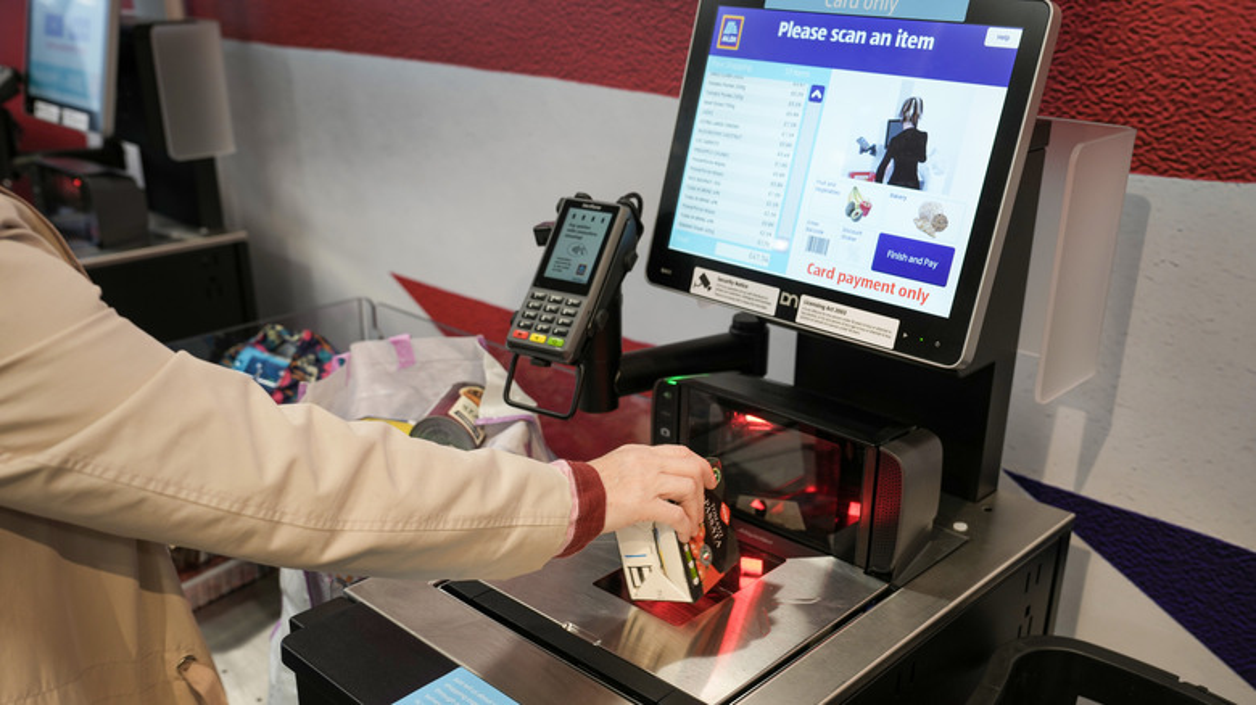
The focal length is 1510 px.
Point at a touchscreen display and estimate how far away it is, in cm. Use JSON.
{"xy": [842, 150], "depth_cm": 135.5}
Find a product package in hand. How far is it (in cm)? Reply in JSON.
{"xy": [680, 557], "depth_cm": 131.2}
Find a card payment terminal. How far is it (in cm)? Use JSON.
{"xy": [575, 279], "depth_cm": 146.3}
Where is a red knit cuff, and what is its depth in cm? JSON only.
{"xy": [586, 507], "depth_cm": 122.8}
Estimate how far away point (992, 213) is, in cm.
126.1
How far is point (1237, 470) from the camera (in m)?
1.56
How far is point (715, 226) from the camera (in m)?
1.46
